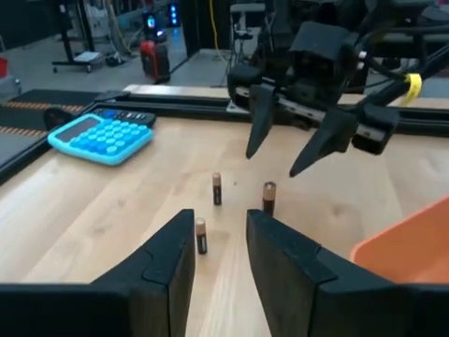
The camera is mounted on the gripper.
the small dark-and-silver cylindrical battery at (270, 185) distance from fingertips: 23.2 cm
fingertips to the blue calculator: 42.3 cm
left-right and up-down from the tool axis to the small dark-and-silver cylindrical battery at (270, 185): right: 6.9 cm / down: 7.2 cm
